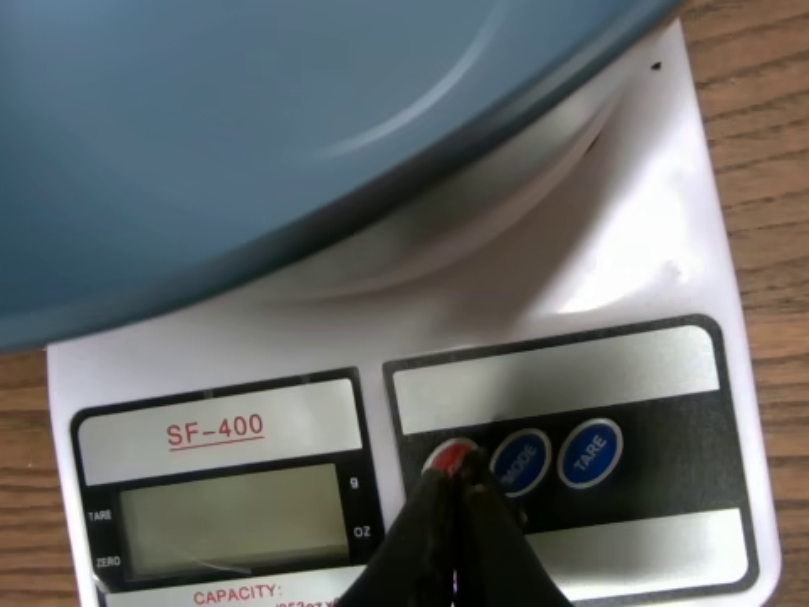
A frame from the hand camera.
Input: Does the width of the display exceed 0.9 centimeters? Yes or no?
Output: Yes
